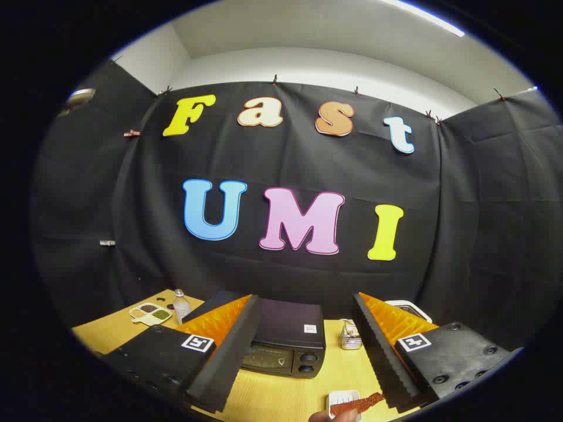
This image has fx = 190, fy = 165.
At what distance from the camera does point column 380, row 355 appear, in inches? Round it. It's roughly 2 inches from the lens.
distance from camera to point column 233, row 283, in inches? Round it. About 32 inches from the camera.
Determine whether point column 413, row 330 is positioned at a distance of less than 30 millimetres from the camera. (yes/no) no
